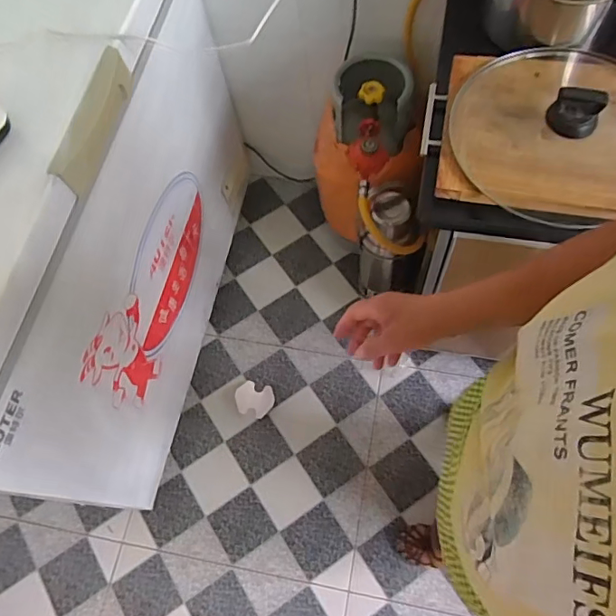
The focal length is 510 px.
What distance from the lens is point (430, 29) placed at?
112.9cm

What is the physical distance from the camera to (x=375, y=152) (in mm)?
1123

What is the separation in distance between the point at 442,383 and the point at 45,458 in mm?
996

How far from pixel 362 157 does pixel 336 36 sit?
0.333 metres

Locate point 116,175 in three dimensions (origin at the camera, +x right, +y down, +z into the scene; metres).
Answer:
(-0.428, -0.296, 1.163)

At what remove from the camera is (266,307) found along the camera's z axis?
5.177 ft

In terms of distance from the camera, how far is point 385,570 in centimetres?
125.1

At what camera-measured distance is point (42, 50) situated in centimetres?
88.9

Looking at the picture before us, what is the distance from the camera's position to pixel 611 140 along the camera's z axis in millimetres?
765

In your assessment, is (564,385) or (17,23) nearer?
(564,385)

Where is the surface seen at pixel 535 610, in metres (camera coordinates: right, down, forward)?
(0.122, 0.161, 0.264)

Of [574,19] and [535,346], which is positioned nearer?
[535,346]

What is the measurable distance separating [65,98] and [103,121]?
0.065 m

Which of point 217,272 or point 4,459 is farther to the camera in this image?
point 217,272

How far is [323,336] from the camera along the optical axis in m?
1.508

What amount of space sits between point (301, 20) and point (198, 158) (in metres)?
0.433

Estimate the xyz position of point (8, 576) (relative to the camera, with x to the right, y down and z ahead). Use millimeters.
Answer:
(-767, 691, 1313)

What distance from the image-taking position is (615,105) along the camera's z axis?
798mm

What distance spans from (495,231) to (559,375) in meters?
0.533

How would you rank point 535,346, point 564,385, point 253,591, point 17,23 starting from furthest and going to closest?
point 253,591
point 17,23
point 535,346
point 564,385

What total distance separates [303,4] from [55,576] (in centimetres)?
151.8

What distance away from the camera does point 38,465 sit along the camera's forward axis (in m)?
0.826

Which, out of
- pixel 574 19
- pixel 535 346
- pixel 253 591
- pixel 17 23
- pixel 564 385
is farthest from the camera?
pixel 253 591
